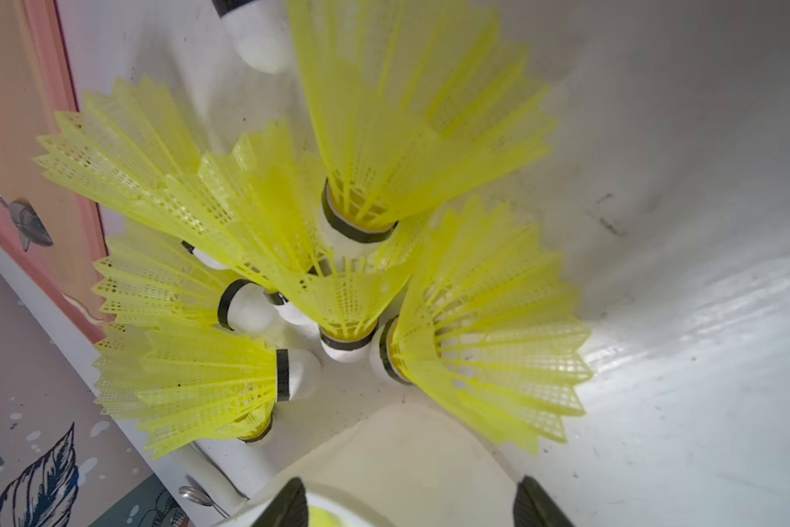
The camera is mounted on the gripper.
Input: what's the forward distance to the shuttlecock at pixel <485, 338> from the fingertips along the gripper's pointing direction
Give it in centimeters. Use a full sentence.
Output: The approach depth from the fingertips to the shuttlecock at pixel <485, 338> is about 4.1 centimeters.
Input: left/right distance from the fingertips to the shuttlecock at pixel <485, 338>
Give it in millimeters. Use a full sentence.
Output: To line the gripper up with the shuttlecock at pixel <485, 338>, it needs to move 28 millimeters to the right.
